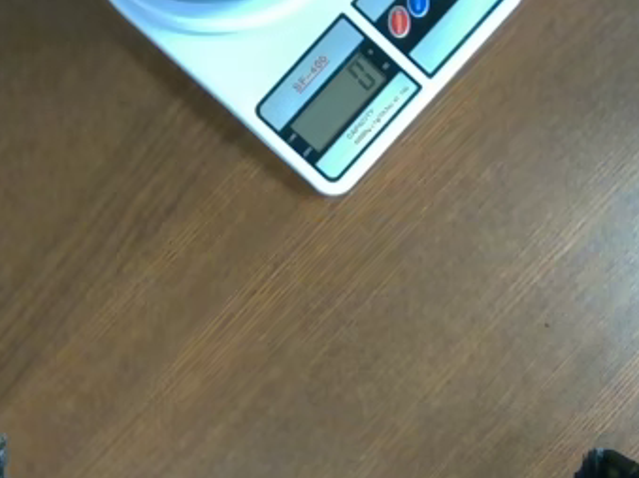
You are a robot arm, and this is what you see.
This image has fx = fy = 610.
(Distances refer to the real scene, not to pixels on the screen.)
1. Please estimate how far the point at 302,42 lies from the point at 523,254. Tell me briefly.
Best guess: 6.2 in.
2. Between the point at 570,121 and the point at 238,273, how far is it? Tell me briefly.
Around 7.6 in.
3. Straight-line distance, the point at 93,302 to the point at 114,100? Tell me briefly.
Best guess: 4.3 in.
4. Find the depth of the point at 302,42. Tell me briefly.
The camera is 12.3 in from the point at 302,42.
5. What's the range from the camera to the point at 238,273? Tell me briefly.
12.7 in or so.
